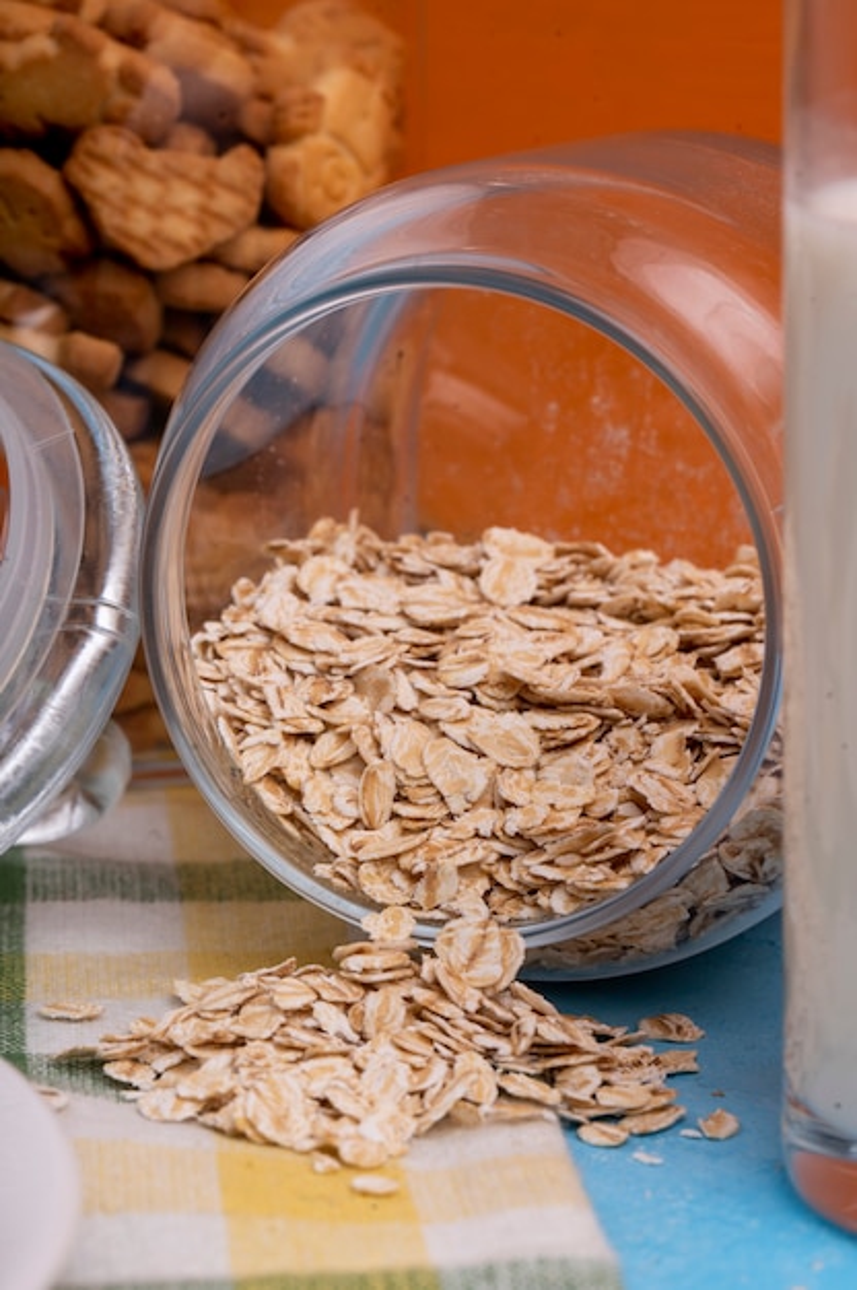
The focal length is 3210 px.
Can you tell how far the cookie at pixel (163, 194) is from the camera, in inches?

Around 22 in.

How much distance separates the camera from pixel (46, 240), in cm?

Around 56 cm.

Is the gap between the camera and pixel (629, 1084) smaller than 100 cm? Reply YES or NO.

YES.

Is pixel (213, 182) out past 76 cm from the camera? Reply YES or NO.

NO.

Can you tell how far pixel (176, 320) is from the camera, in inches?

Around 22 in.

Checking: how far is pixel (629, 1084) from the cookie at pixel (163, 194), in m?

Around 0.19 m.

